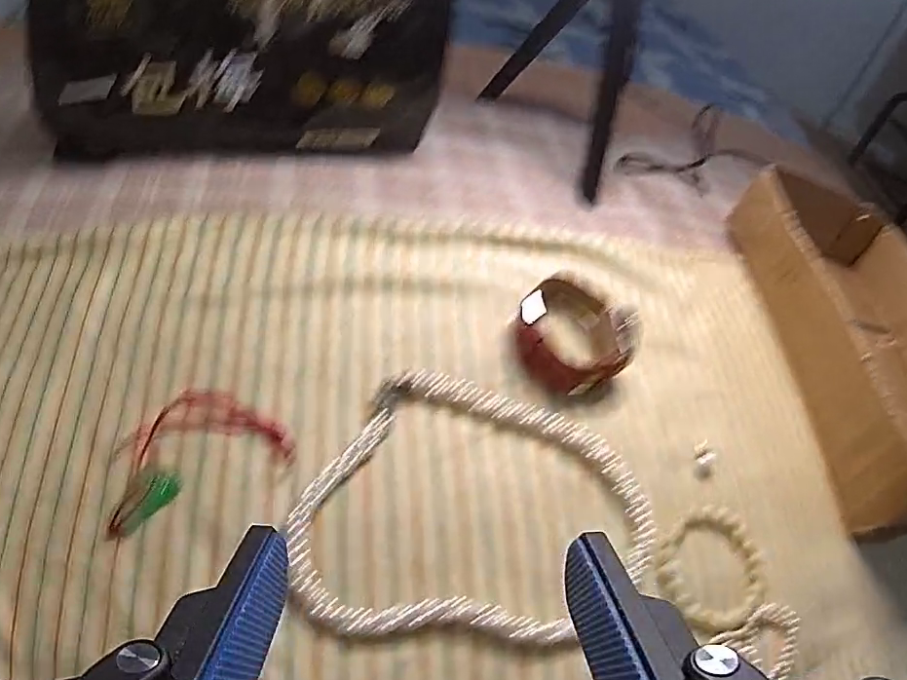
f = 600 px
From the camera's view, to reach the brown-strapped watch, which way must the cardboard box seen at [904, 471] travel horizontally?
Left.
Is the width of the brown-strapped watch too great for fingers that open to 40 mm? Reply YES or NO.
YES.
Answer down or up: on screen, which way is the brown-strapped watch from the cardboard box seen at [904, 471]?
Up.
